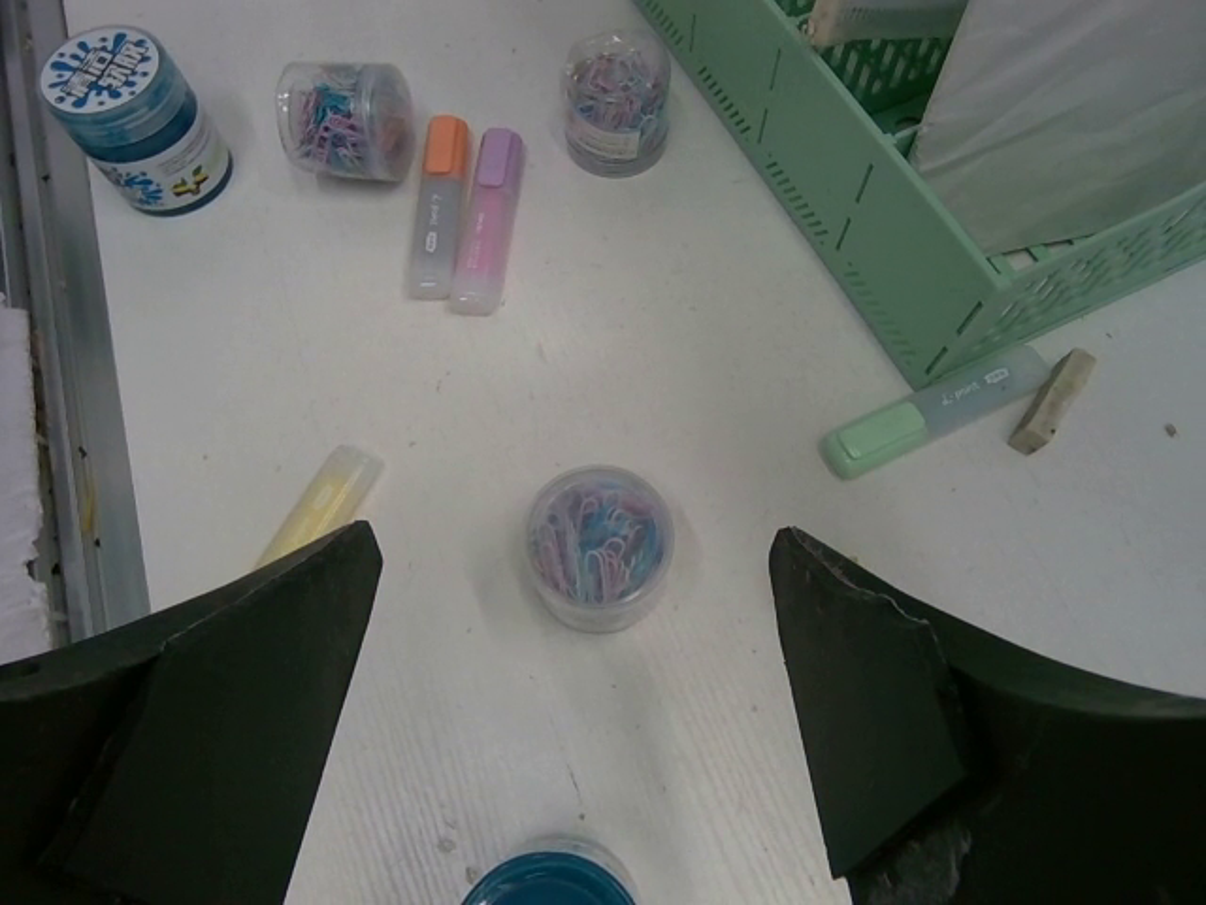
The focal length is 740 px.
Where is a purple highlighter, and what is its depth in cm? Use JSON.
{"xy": [479, 278], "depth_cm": 38.1}
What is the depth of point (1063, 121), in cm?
31.6
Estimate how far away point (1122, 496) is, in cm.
34.1
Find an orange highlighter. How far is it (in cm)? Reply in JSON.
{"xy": [445, 159], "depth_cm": 40.6}
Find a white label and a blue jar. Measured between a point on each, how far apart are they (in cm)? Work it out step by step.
White label: pixel (178, 178), depth ≈ 39.6 cm
Blue jar: pixel (115, 89), depth ≈ 35.9 cm
Difference in the image plane ≈ 3.1 cm
Depth difference = 39.6 − 35.9 = 3.7 cm
Distance = √(difference in the image plane² + depth difference²) = √(3.1² + 3.7²) = 4.8 cm
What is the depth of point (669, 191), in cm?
41.5
